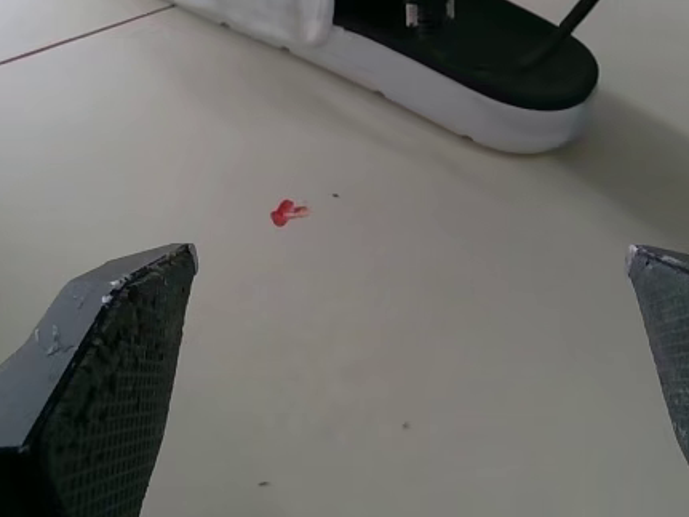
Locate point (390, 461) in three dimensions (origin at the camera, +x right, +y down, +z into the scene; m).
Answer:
(0.013, 0.056, 0.175)

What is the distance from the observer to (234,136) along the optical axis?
0.26 meters

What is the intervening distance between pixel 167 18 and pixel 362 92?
10.6 cm

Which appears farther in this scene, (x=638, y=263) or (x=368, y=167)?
(x=368, y=167)

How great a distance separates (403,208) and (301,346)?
0.07 meters

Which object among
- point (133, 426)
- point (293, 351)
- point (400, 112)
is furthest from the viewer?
point (400, 112)

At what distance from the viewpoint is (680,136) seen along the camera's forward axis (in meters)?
0.29

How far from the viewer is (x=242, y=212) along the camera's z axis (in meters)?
0.23

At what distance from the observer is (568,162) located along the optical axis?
0.27 metres

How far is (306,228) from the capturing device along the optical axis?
230 millimetres

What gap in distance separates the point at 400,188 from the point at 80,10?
0.605ft

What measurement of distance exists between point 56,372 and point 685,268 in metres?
0.08

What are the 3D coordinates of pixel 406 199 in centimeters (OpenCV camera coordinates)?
(2.5, -2.3, 24.4)

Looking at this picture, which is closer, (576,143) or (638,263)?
(638,263)

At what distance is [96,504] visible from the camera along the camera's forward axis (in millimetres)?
68

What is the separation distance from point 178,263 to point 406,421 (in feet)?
0.36

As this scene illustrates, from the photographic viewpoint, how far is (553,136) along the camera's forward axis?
258mm

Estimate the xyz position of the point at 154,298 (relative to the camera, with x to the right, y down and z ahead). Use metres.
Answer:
(-0.025, 0.005, 0.084)

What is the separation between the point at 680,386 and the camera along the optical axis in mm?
87

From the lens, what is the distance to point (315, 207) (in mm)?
236

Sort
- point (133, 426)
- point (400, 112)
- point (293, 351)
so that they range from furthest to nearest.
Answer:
point (400, 112)
point (293, 351)
point (133, 426)

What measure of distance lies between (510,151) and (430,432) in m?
0.14

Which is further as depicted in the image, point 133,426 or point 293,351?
point 293,351
